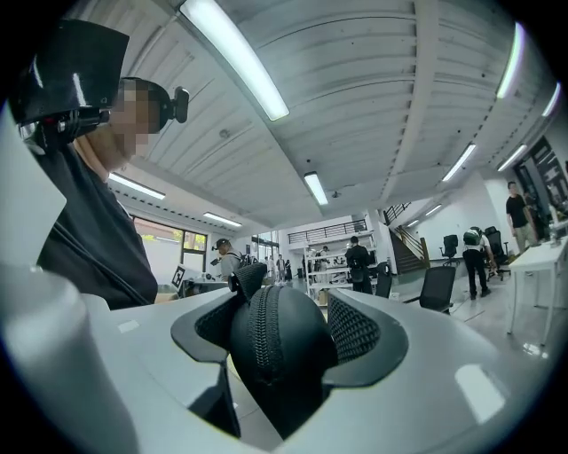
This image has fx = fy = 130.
Determine the distance from pixel <290, 101> to pixel <211, 144>. Measure in feet.
About 3.9 feet

Pixel <311, 109> — depth (feet)?
About 4.1 feet

Need to know how much deeper pixel <299, 157> is than pixel <211, 144>. Measure in feet.
About 1.4 feet

